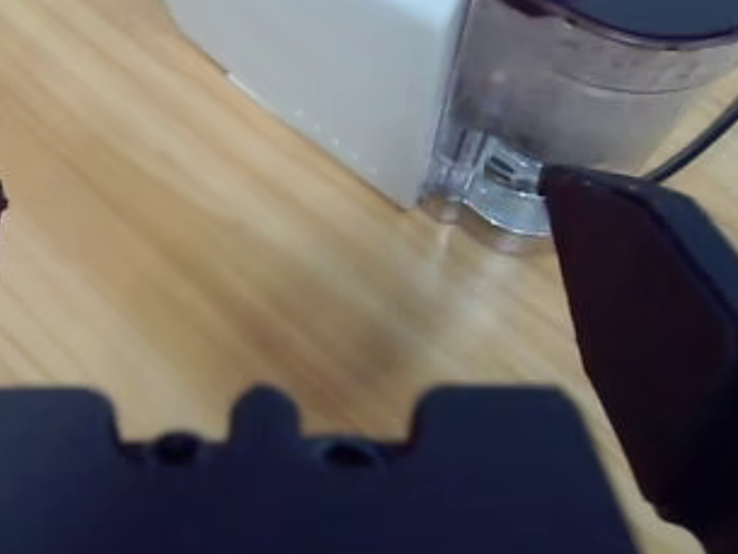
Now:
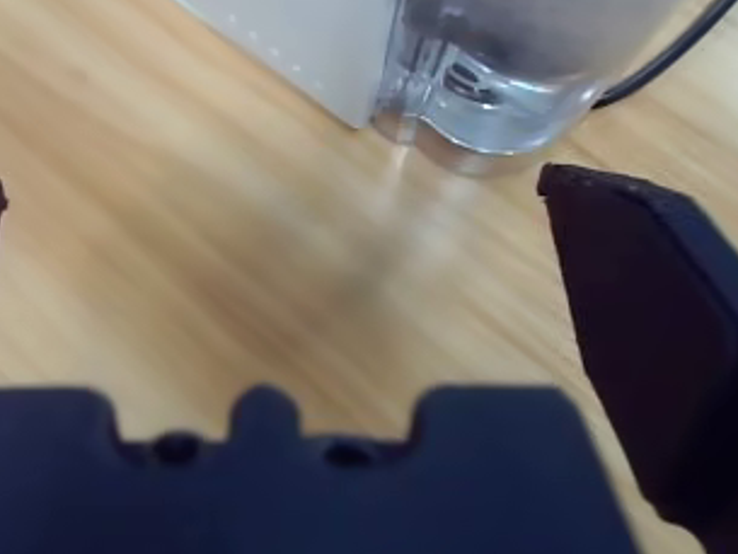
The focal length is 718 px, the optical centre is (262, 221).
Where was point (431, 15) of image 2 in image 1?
[473, 112]
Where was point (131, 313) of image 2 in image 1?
[204, 366]
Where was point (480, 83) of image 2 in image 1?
[515, 174]
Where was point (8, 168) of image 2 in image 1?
[96, 231]
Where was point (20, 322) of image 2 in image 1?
[106, 371]
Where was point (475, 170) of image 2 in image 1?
[513, 249]
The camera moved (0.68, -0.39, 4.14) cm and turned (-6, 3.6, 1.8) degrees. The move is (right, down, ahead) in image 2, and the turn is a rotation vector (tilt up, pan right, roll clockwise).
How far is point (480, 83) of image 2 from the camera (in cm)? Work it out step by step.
In image 1: (515, 174)
Lens distortion: small
With the camera's turn undone = (515, 174) rotated by (6, -3.6, -1.8) degrees = (465, 92)
Disparity in x = 465 - 480 = -15 px
Pixels from centre = 465 - 262 = 203 px
Depth = (focal length × move right - pixels from centre × move ahead) / disparity = (718 × 0.68 - 203 × 4.14) / (-15) = (488.24 - 840.42) / (-15) = -352.18 / (-15) = 23.5 cm
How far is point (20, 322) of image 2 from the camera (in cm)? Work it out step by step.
In image 1: (106, 371)
Lens distortion: small
With the camera's turn undone = (106, 371) rotated by (6, -3.6, -1.8) degrees = (65, 301)
Disparity in x = 65 - 20 = 45 px
Pixels from centre = 65 - 262 = -197 px
Depth = (focal length × move right - pixels from centre × move ahead) / disparity = (718 × 0.68 - (-197) × 4.14) / 45 = (488.24 - (-815.58)) / 45 = 1303.82 / 45 = 29.0 cm
